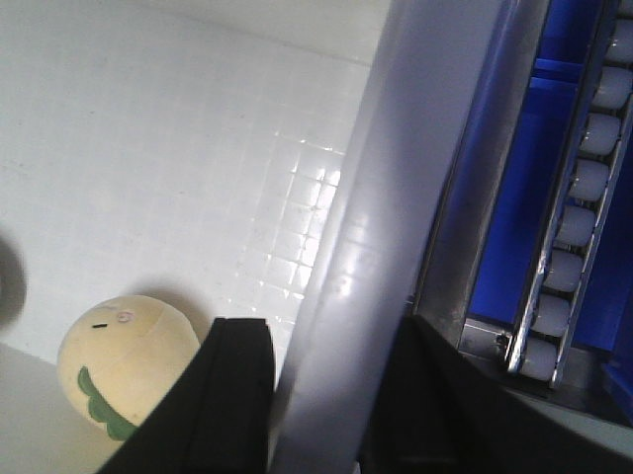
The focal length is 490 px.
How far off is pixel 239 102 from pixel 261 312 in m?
0.14

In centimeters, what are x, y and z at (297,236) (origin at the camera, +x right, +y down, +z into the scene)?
(-1.2, 1.0, 31.3)

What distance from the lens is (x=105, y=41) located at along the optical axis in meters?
0.33

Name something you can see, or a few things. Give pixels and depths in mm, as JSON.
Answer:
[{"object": "bun", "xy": [124, 359], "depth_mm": 257}]

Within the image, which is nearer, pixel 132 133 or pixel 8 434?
pixel 8 434

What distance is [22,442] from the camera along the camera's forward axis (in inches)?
10.30

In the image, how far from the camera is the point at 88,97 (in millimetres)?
333

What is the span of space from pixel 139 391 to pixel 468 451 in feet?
0.74

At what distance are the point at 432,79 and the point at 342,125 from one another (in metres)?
0.23

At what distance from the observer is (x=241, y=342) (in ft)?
0.33

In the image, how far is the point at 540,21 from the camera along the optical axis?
1.157 feet

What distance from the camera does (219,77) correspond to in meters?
0.31

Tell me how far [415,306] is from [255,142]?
0.15 meters

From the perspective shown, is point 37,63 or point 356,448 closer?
point 356,448

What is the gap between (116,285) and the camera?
335 millimetres

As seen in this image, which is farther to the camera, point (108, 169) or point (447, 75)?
point (108, 169)

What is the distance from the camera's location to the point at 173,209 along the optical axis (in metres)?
0.33

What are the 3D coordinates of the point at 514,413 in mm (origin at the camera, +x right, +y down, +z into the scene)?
(30, 29, 75)
